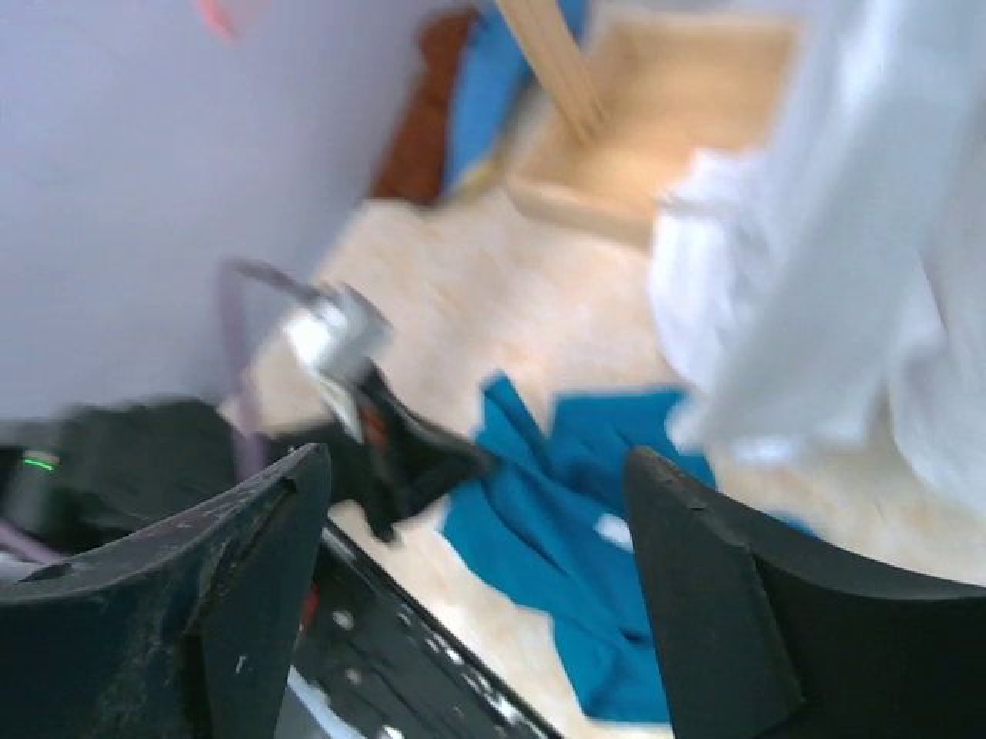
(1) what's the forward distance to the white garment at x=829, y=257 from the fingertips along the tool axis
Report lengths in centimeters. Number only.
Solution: 4.3
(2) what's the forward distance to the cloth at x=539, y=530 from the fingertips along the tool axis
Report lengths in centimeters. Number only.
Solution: 11.3
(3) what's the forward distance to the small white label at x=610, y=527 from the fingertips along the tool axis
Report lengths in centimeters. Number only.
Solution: 11.5
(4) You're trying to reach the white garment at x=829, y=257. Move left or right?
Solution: right
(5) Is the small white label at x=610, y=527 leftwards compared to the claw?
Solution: Nope
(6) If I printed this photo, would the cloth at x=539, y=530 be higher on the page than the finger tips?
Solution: Nope
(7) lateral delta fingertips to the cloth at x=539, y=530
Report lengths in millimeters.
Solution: 38 right
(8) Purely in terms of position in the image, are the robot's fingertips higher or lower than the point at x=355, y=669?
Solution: Higher
